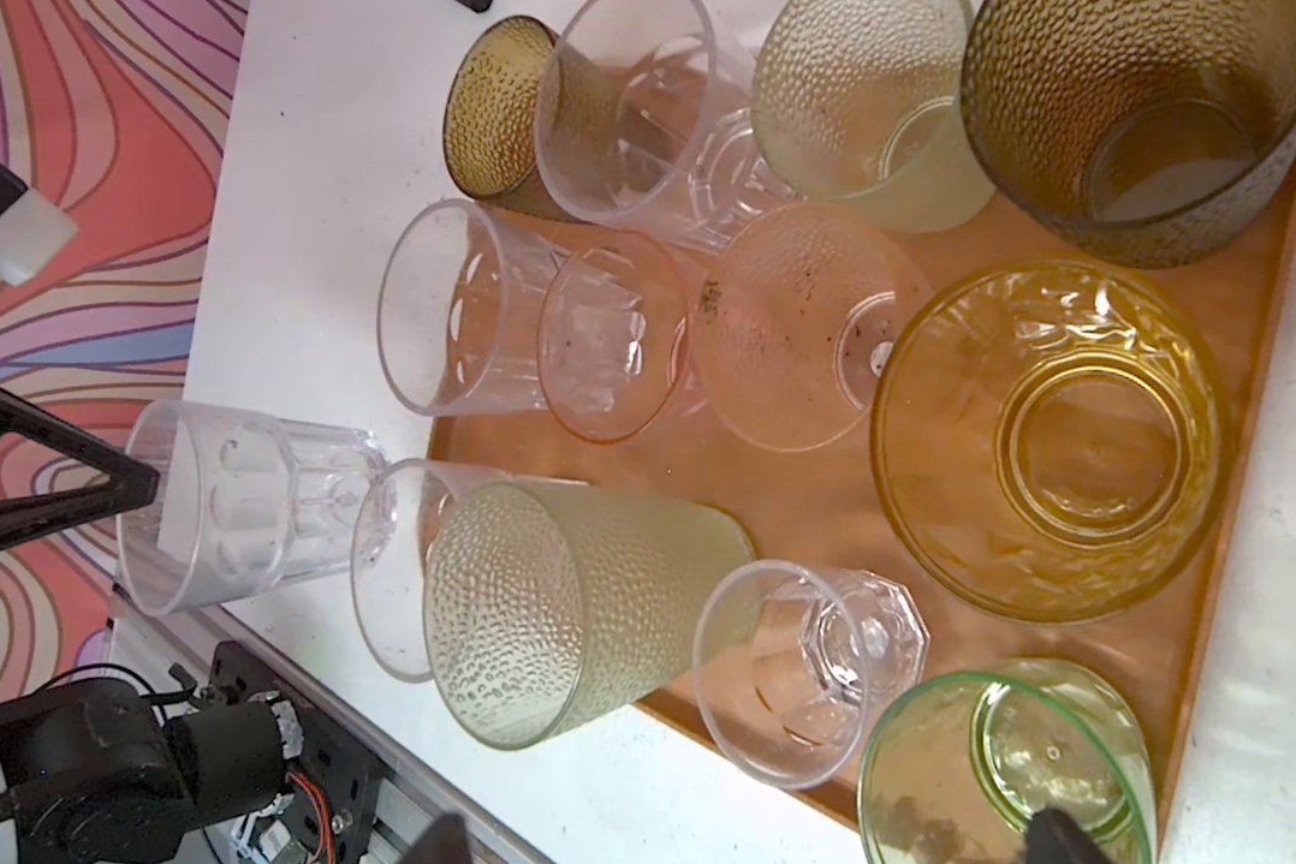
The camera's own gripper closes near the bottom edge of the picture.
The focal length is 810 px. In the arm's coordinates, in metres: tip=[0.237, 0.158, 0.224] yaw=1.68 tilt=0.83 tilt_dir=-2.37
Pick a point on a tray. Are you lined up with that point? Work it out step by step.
Tray: pixel (801, 501)
Spot straight below the gripper: (1079, 643)
Offset right in the image: about -0.104 m
Offset up in the image: about 0.046 m
Image right, in the arm's axes = (cos(yaw), sin(yaw)) = (cos(1.68), sin(1.68)) = (-0.109, 0.994)
Image up, in the arm's axes = (-sin(yaw), cos(yaw)) = (-0.994, -0.109)
Move = offset right * image right + offset up * image up = -0.104 * (-0.109, 0.994) + 0.046 * (-0.994, -0.109) = (-0.034, -0.108) m
Target = tip + move = (0.237, 0.158) + (-0.034, -0.108) = (0.203, 0.050) m
Length of the move = sqrt((-0.034)^2 + (-0.108)^2) = 0.113 m
Lined up (within 0.02 m)? 0.113 >= 0.02, so no
